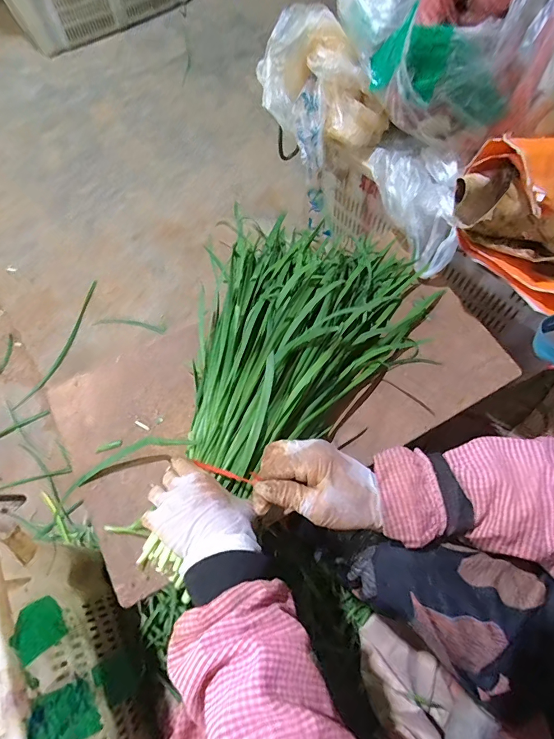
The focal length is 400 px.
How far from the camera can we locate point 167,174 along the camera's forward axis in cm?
111.0

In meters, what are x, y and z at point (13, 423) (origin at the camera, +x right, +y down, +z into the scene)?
(-0.521, 0.107, 0.789)

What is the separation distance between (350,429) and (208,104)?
1113 mm

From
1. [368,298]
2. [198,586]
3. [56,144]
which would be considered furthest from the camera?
[56,144]

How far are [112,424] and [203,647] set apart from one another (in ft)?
1.051

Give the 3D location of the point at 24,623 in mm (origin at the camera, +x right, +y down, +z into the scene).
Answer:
(-263, 265, 417)

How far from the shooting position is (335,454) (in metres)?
0.338

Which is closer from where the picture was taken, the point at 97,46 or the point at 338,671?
the point at 338,671

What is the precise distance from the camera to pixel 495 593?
1.085 ft

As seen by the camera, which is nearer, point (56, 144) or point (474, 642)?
point (474, 642)

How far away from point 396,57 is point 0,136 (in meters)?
1.151

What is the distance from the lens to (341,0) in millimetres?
564

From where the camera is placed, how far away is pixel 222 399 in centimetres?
45.0

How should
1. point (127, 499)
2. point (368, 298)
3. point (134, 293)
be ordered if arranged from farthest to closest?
point (134, 293) → point (368, 298) → point (127, 499)

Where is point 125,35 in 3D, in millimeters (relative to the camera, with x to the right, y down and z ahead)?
(-496, -1098, 1311)

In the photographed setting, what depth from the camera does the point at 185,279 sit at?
3.066 ft

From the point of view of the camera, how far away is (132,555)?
0.469 meters

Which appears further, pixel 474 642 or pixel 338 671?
pixel 338 671

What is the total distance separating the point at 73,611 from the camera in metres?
0.516

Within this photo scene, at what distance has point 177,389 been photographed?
53.9 cm

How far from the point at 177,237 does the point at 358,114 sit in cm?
54.4

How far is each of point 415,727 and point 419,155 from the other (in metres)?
0.747

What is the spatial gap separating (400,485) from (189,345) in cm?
34.9
